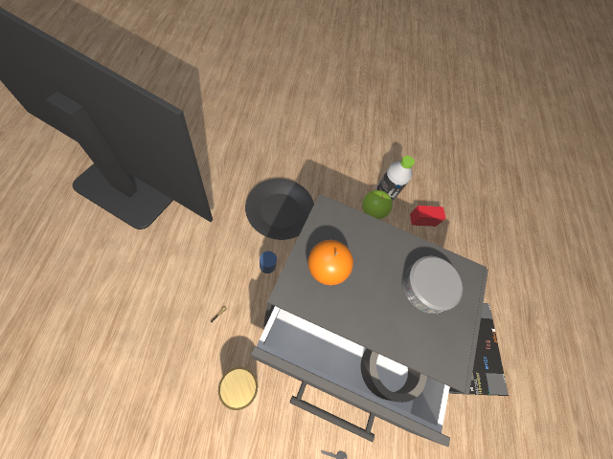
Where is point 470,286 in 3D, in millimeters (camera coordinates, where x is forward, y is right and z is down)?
(521, 271, 94)

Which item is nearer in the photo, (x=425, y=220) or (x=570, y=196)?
(x=425, y=220)

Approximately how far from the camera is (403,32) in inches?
47.99

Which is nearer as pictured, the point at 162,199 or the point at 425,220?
the point at 162,199

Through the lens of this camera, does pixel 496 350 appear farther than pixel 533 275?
No

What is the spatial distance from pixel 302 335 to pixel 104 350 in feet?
1.32

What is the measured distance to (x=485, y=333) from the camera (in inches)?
26.71

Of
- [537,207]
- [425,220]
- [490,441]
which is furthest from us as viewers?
[537,207]

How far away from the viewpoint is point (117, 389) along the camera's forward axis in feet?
1.99

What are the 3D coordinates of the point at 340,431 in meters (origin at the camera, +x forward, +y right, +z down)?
(0.630, 0.068, 0.405)

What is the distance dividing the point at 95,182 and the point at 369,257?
68.4 centimetres

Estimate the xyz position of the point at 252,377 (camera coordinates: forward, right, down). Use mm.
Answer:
(539, -92, 253)

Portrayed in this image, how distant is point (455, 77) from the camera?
1.15 m

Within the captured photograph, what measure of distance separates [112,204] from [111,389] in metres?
0.41

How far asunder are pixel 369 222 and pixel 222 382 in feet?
1.21

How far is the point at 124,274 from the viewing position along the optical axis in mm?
696

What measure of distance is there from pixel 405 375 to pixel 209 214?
0.49m

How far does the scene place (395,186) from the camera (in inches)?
31.83

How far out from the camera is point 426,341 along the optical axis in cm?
47.2

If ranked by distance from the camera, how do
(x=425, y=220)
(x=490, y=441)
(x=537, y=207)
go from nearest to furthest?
1. (x=490, y=441)
2. (x=425, y=220)
3. (x=537, y=207)

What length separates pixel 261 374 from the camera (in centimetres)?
65.3

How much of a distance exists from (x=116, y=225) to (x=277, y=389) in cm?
52.2

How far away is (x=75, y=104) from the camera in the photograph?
1.736 ft
